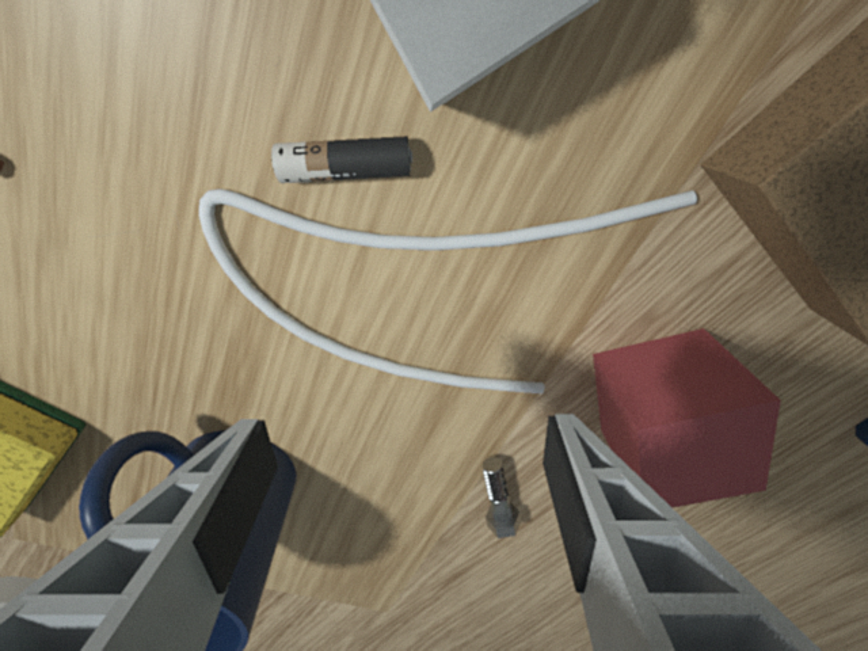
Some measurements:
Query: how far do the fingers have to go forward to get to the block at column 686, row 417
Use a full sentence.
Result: The approach-axis offset between the TCP and the block at column 686, row 417 is 2.4 inches.
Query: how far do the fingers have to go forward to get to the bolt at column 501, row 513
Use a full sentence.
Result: The approach-axis offset between the TCP and the bolt at column 501, row 513 is 3.9 inches.
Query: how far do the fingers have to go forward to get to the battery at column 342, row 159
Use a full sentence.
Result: The approach-axis offset between the TCP and the battery at column 342, row 159 is 3.7 inches.
